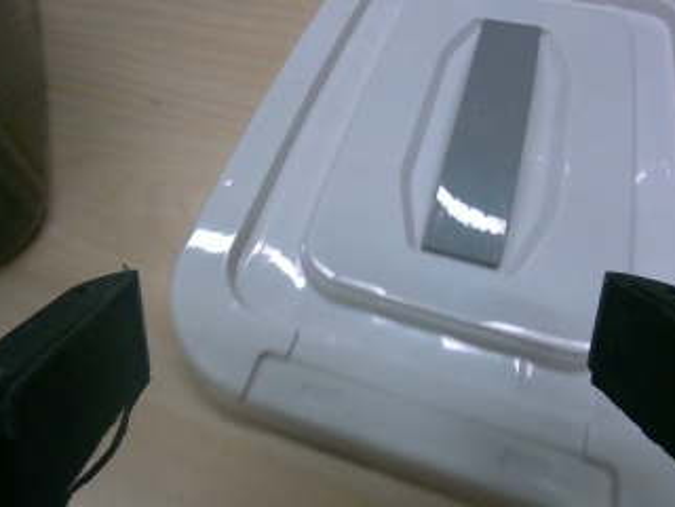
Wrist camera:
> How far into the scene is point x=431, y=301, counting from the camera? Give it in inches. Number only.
5.3
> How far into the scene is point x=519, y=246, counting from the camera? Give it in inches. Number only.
5.8
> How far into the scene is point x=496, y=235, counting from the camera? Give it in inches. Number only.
5.8
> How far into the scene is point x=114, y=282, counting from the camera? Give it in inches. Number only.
2.9
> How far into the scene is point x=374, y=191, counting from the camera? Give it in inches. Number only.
6.3
